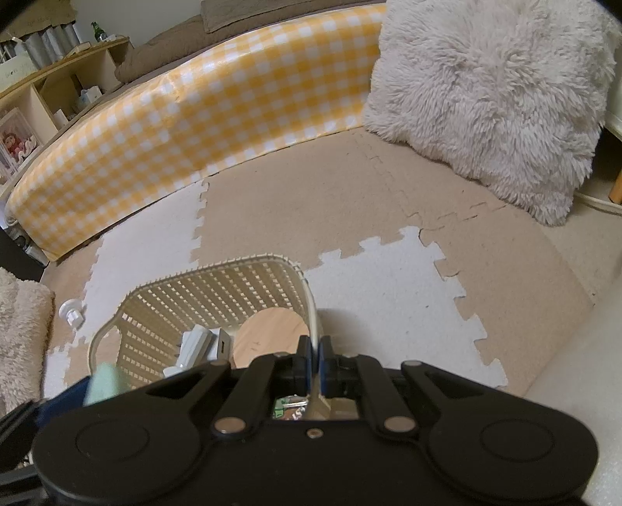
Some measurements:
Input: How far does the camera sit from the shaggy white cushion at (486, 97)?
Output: The camera is 0.237m from the shaggy white cushion at (486, 97).
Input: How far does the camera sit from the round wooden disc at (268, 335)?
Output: The camera is 0.231m from the round wooden disc at (268, 335).
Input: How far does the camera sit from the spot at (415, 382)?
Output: The camera is 0.073m from the spot at (415, 382).
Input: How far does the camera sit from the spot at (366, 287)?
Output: The camera is 0.291m from the spot at (366, 287).
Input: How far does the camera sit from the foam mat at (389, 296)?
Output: The camera is 0.278m from the foam mat at (389, 296).
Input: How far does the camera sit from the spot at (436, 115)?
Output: The camera is 0.306m from the spot at (436, 115).
